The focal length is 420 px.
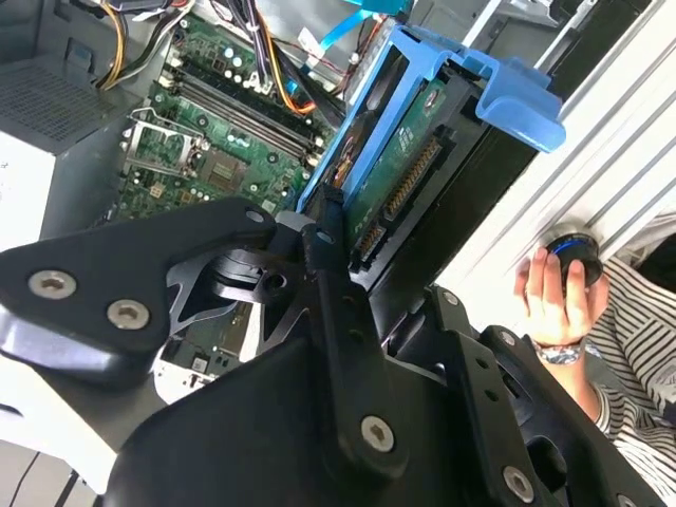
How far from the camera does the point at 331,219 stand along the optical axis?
0.14m

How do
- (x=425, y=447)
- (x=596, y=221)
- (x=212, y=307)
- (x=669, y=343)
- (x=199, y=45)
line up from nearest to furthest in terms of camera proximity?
1. (x=425, y=447)
2. (x=212, y=307)
3. (x=199, y=45)
4. (x=596, y=221)
5. (x=669, y=343)

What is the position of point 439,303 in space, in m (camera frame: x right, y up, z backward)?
(0.029, -0.015, -0.118)

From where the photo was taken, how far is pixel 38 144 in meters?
0.28

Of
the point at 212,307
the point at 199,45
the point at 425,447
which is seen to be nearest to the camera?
the point at 425,447

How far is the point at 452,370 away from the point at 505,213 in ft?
1.41

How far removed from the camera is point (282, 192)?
43.8 centimetres

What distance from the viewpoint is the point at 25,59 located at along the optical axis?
0.36 m

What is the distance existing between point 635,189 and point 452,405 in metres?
0.50

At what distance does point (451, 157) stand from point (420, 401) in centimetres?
6.1

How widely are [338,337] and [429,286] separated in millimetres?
56

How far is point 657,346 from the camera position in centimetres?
68.8

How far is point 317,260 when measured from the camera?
10.7 cm

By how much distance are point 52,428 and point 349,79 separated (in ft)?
1.04

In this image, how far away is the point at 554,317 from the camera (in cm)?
47.0

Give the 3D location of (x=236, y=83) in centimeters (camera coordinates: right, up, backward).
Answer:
(-9.1, 15.3, -38.0)

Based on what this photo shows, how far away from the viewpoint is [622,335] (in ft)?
2.44

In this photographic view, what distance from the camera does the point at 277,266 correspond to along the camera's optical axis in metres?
0.11

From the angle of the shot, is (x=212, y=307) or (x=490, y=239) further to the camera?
(x=490, y=239)

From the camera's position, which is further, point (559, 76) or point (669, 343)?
point (669, 343)

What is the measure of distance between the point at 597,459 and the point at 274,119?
35.9cm

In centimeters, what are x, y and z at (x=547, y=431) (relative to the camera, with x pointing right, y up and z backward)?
(4.8, -4.1, -9.5)
